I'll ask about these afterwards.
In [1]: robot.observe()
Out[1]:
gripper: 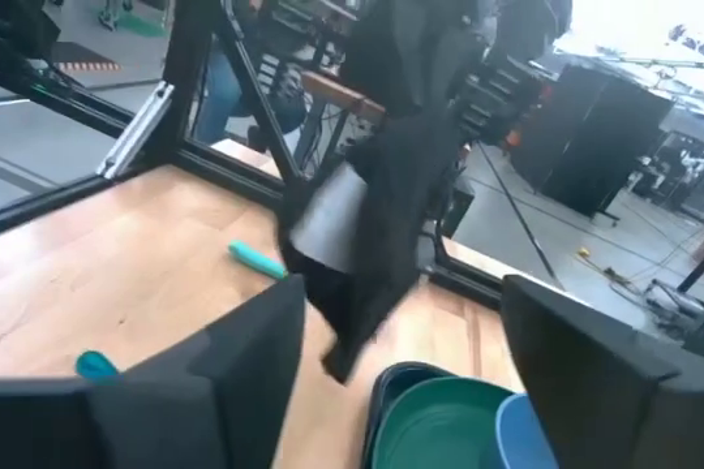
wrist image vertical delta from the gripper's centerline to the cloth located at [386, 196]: up: 0.006 m
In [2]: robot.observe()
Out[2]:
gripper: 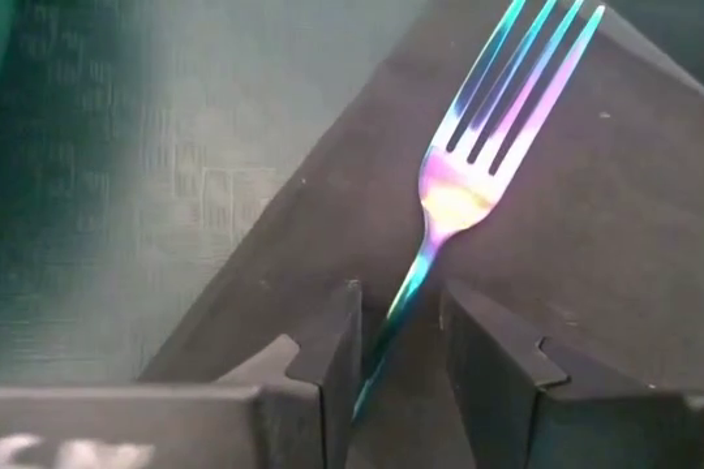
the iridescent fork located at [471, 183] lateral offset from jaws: right: 0.018 m
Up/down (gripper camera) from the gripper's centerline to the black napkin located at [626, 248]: up
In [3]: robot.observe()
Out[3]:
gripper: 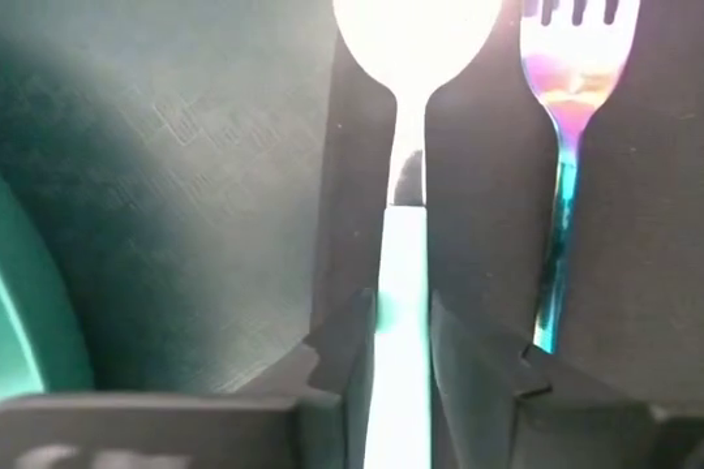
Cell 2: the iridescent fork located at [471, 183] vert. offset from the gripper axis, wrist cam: up: 0.029 m
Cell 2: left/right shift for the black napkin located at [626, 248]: right: 0.059 m
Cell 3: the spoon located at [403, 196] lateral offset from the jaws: left: 0.001 m
